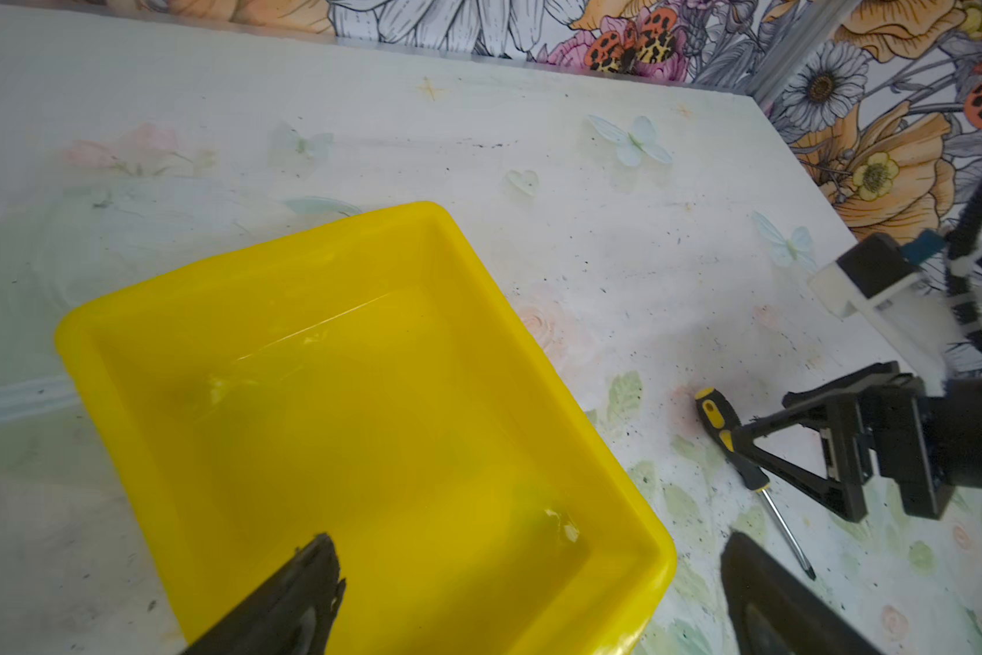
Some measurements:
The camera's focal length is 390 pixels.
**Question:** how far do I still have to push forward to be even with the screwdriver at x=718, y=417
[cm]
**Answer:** About 19.3 centimeters along the axis.

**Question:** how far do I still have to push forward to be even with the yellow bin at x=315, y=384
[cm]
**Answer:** About 14.5 centimeters along the axis.

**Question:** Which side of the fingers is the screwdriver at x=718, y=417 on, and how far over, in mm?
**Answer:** 152 millimeters to the right, roughly.

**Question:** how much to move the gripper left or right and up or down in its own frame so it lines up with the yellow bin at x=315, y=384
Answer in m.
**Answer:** In the gripper's own frame, pointing the fingers straight at the yellow bin at x=315, y=384 calls for a shift of 0.133 meters to the left and 0.045 meters down.

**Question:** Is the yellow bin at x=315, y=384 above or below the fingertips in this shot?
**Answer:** In the shot, the yellow bin at x=315, y=384 is above the fingertips.

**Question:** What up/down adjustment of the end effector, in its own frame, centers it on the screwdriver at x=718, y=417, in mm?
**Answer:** The up/down move of the end effector in its own frame that lines it up with the screwdriver at x=718, y=417 is 108 millimeters down.

